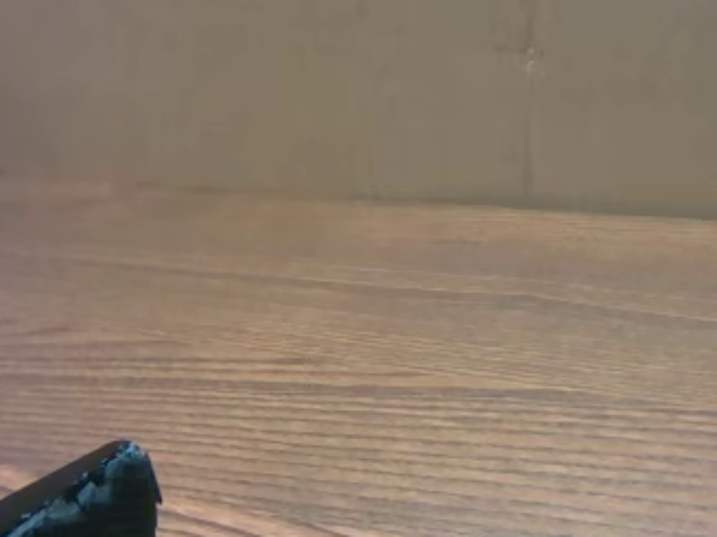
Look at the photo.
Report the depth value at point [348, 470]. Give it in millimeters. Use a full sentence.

In camera coordinates, point [348, 470] has a depth of 372 millimeters.

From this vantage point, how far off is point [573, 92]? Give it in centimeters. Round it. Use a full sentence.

Relative to the camera, point [573, 92] sits at a depth of 57 centimeters.

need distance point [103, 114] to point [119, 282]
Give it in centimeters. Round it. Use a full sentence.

Measured point to point, point [103, 114] and point [119, 282] are 25 centimeters apart.

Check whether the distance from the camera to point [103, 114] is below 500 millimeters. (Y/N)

N

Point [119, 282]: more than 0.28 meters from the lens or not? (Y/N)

Y

